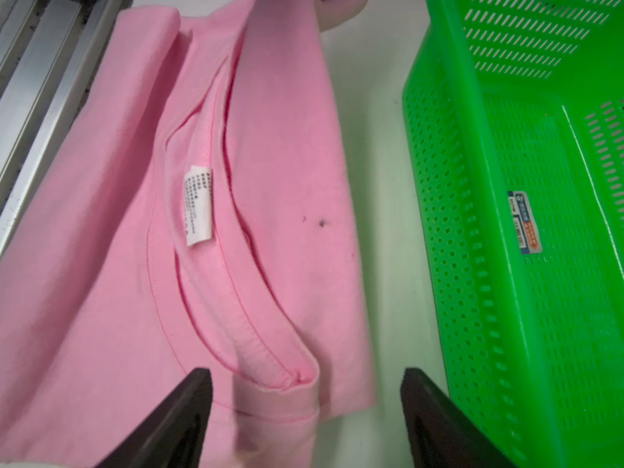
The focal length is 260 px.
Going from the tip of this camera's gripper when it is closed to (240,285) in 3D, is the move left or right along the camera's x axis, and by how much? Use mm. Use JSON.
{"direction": "left", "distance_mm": 28}

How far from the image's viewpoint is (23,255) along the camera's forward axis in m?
0.13

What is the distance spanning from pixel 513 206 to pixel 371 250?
0.484 feet

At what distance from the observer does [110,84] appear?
0.16 metres

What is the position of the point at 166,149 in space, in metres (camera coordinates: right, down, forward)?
(-0.090, -0.049, 0.158)

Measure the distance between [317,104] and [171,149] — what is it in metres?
0.09

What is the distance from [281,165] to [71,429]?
0.17m

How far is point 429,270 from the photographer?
218 millimetres

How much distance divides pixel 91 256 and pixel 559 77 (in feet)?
1.39

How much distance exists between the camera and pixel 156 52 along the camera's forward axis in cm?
16.2

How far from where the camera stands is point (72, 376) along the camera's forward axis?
135 mm

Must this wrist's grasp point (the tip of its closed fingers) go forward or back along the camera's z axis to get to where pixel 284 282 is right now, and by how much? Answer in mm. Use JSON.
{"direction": "forward", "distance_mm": 22}

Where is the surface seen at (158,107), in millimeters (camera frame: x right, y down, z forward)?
(-105, -81, 174)

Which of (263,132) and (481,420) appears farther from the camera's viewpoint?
(481,420)

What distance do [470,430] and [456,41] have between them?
17.0cm

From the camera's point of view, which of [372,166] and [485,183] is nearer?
[485,183]

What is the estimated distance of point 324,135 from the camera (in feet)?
0.40

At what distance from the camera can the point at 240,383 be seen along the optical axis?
0.12 m

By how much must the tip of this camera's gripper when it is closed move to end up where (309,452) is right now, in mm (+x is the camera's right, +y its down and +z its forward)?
(2, 43, 25)

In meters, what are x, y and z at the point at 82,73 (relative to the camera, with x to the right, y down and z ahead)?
(-0.174, -0.113, 0.190)

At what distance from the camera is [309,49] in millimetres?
124

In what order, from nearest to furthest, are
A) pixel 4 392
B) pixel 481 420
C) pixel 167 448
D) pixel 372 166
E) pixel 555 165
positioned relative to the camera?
pixel 167 448 < pixel 4 392 < pixel 481 420 < pixel 372 166 < pixel 555 165

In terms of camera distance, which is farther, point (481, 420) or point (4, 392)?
point (481, 420)

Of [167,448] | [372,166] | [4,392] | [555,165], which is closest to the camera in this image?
[167,448]

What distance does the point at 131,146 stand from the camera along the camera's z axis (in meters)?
0.16

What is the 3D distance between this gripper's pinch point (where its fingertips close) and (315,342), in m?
0.02

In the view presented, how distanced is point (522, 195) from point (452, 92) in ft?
0.54
